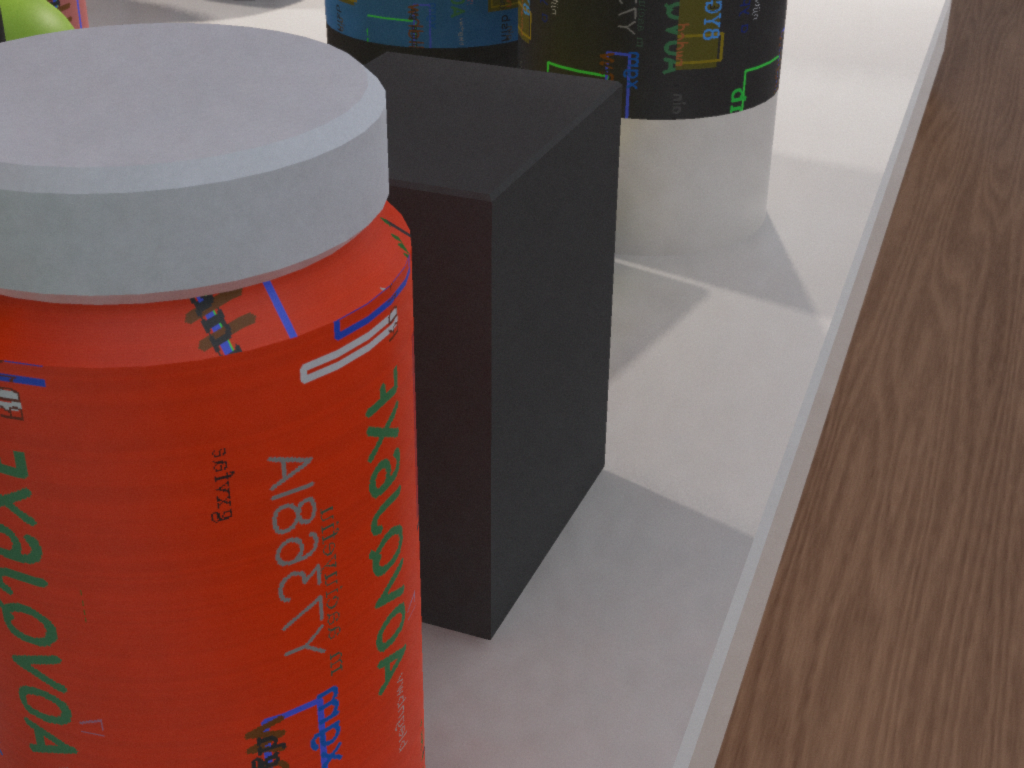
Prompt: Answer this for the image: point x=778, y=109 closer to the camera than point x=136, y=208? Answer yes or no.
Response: No.

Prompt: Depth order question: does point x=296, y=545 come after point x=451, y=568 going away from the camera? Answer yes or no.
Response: No.

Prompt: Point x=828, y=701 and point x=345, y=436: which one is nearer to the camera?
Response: point x=345, y=436

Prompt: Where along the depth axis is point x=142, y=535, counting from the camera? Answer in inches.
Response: 6.3

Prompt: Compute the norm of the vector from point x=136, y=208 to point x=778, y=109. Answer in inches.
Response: 16.3

